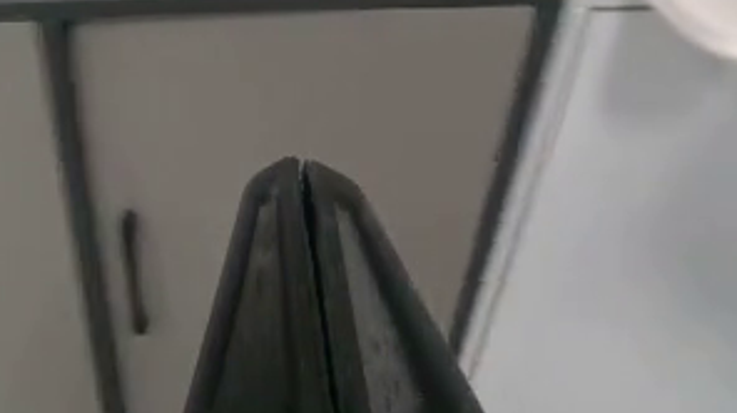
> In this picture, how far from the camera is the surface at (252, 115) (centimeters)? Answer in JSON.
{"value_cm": 14}
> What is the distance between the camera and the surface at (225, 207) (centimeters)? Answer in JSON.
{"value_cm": 15}
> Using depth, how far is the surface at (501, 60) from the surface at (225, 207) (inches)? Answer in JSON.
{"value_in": 2}
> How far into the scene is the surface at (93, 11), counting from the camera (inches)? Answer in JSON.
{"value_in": 5}
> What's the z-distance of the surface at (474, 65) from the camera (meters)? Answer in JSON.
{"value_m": 0.14}
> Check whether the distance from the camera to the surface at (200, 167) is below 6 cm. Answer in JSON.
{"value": false}
